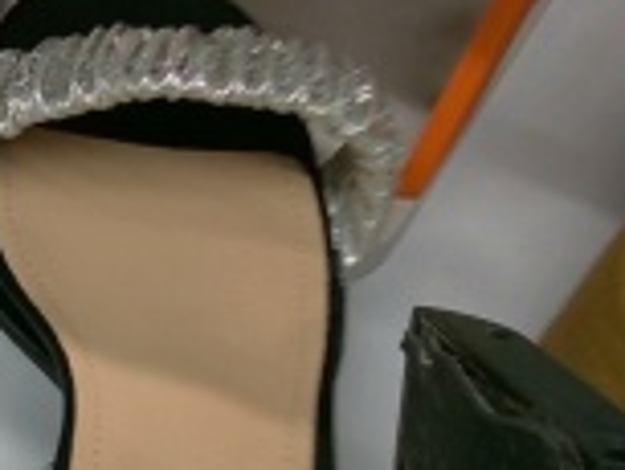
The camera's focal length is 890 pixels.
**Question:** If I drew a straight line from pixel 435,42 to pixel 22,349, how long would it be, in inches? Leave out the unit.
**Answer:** 6.3

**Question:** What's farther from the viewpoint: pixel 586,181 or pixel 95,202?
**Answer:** pixel 586,181

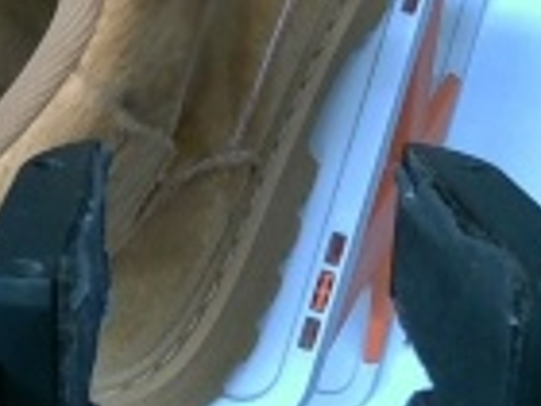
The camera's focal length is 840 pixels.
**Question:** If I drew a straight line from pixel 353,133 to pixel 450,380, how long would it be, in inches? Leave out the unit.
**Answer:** 6.9

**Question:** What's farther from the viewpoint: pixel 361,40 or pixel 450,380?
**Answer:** pixel 361,40

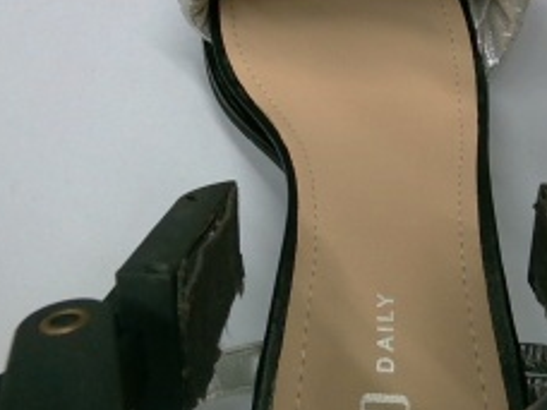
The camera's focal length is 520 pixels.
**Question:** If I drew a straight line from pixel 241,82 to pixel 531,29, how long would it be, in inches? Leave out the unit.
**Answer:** 3.9

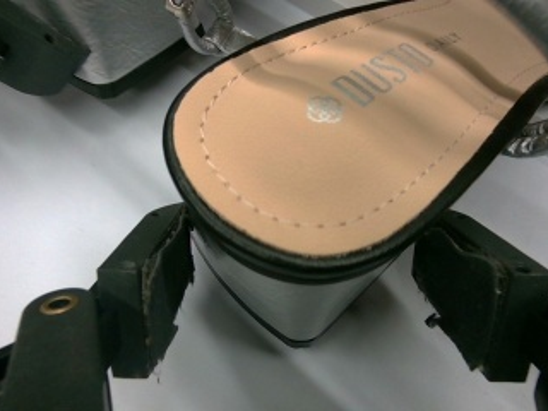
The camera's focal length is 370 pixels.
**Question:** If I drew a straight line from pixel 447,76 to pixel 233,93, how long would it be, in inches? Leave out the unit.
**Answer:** 1.9

